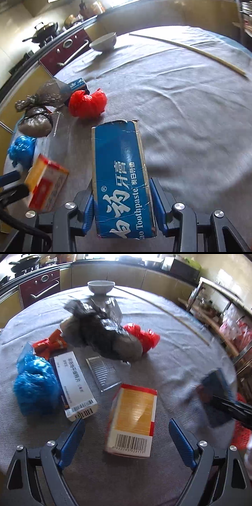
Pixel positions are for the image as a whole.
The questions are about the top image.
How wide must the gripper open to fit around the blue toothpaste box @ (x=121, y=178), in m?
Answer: 0.04 meters
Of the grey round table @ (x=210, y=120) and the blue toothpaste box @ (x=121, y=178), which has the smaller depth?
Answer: the blue toothpaste box
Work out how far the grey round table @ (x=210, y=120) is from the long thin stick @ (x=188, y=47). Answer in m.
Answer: 0.25 meters
